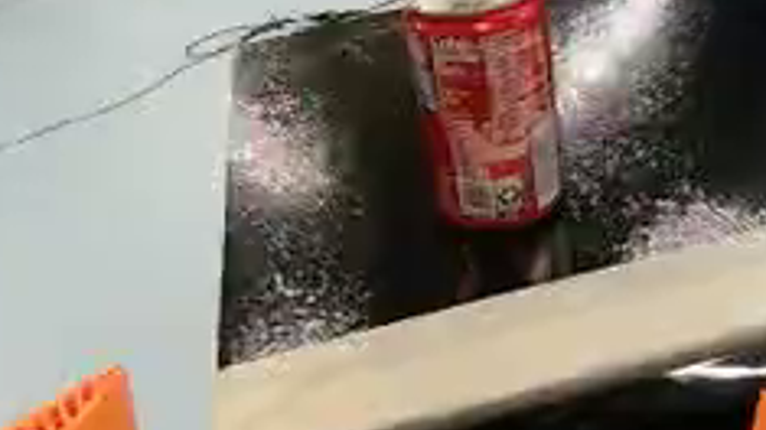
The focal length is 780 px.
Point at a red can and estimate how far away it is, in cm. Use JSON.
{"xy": [474, 14], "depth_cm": 30.1}
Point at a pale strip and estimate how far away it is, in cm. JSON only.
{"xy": [350, 395], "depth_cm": 28.1}
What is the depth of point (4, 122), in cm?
253.3
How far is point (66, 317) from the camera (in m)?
1.652
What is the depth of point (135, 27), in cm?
307.1
